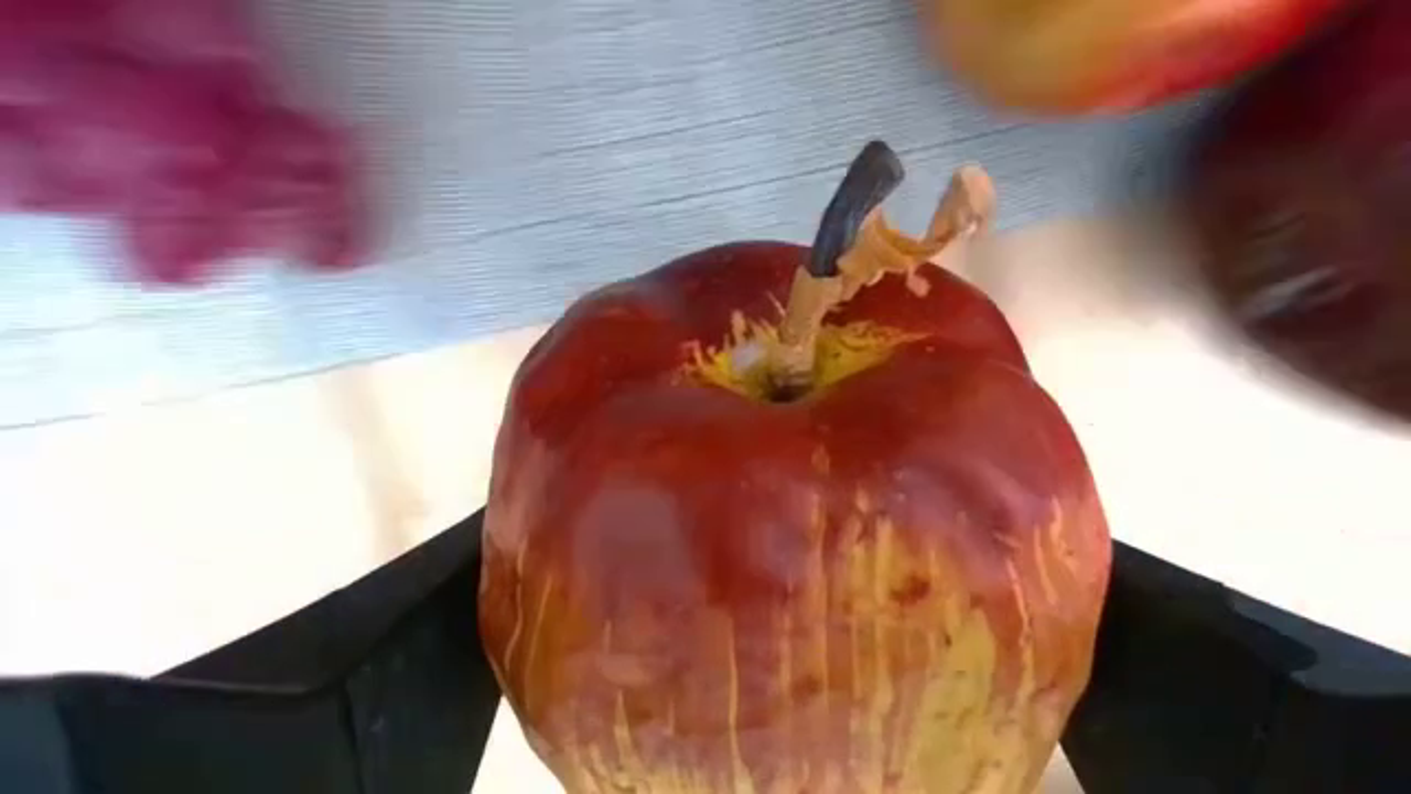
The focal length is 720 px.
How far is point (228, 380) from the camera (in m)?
0.150
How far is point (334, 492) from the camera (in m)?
0.161
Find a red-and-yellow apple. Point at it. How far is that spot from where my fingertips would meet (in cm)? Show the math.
Where the fingertips would meet: pixel (773, 524), depth ≈ 10.9 cm
Red-and-yellow apple: pixel (796, 508), depth ≈ 6.3 cm
Ahead = object depth - fingertip depth = 6.3 - 10.9 = -4.6 cm
Right of the fingertips ≈ -0.2 cm
Down from the fingertips ≈ -0.9 cm
Straight-line distance = √(ahead² + right² + down²) = √((-4.6)² + (-0.2)² + (-0.9)²) = 4.7 cm
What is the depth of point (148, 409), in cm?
15.1
